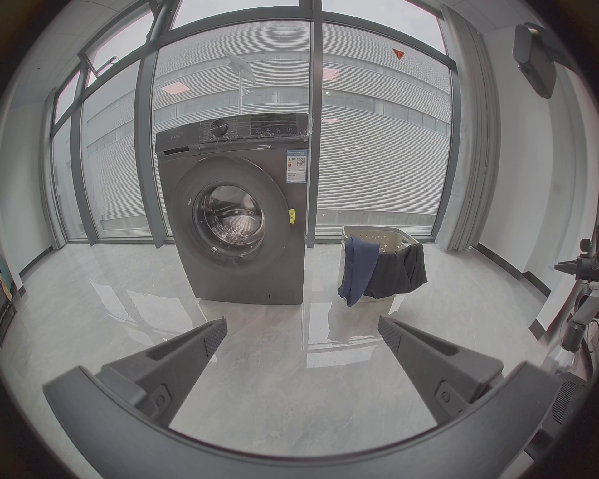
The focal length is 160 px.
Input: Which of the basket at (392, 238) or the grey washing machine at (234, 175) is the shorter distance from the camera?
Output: The grey washing machine.
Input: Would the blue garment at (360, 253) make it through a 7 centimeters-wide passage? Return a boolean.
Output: False
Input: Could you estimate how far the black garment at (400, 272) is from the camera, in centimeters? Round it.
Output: 66 centimeters.
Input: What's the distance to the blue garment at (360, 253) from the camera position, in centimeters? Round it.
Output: 63 centimeters.
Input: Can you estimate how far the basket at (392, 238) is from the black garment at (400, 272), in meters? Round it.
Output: 0.29 meters.
